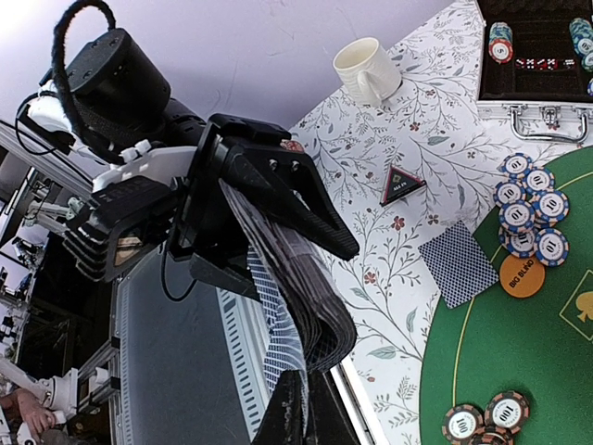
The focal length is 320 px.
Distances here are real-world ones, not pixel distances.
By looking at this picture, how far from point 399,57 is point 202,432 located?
29.33 inches

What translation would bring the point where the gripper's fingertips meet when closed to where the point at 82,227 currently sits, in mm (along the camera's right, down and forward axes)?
(-84, -50, 9)

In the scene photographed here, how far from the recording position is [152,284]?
692mm

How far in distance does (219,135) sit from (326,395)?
0.455 feet

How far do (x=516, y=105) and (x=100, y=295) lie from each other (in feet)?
12.44

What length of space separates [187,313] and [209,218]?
437mm

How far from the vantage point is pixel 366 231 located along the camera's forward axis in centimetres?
40.6

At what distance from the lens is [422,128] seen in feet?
1.40

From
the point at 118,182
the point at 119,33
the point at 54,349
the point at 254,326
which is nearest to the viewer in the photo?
the point at 118,182

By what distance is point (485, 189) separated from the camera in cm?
32.7

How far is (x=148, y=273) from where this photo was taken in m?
0.73

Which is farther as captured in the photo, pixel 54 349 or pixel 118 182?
pixel 54 349

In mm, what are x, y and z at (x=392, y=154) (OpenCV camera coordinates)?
(138, -97, 441)

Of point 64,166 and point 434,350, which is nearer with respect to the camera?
point 434,350

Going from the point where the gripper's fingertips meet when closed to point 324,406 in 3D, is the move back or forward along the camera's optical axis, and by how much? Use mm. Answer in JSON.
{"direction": "back", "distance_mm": 24}

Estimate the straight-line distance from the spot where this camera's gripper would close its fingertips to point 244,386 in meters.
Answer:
0.36

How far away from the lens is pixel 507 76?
1.173 feet

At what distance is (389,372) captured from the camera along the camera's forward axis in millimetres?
298

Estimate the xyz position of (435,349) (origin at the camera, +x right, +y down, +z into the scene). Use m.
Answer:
(0.139, 0.130, 0.279)

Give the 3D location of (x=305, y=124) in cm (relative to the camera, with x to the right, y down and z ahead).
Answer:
(1.5, -19.3, 61.7)

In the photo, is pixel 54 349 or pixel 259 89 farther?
pixel 54 349

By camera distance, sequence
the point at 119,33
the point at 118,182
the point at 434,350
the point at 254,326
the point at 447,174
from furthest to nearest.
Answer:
the point at 254,326 → the point at 447,174 → the point at 434,350 → the point at 119,33 → the point at 118,182

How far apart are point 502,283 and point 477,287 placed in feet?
0.09

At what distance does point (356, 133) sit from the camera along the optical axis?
509mm

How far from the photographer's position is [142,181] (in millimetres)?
135

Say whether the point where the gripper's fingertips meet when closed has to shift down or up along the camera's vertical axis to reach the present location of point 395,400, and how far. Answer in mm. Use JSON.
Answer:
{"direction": "down", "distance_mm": 132}

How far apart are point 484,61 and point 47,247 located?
161.28 inches
